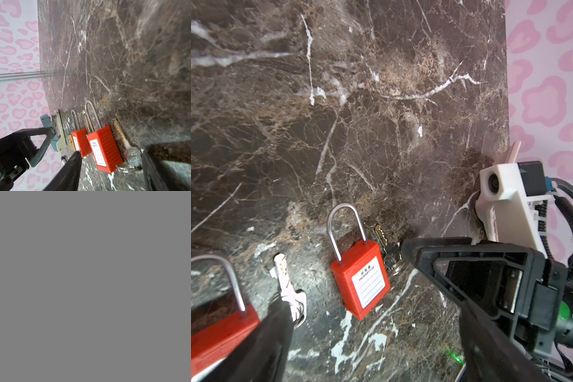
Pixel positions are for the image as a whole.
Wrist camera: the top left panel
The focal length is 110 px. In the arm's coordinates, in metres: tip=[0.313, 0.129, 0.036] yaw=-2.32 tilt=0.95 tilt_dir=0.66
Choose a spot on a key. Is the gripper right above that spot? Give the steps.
Key: pixel (131, 155)
Spot straight below the gripper: (131, 143)
Error right in the image ≈ 0.002 m
Error up in the image ≈ -0.015 m
Image right, in the arm's axes = (cos(yaw), sin(yaw)) = (cos(-2.32), sin(-2.32)) = (-0.681, -0.732)
Image up, in the arm's axes = (-sin(yaw), cos(yaw)) = (0.732, -0.681)
Move = error right * image right + error up * image up = 0.002 * (-0.681, -0.732) + (-0.015) * (0.732, -0.681) = (-0.012, 0.009) m
Goal = tip + move = (0.313, 0.129) + (-0.012, 0.009) = (0.301, 0.138) m
Distance to move = sqrt((-0.012)^2 + 0.009^2) = 0.015 m
Lined up (within 0.02 m)? 0.015 < 0.02, so yes
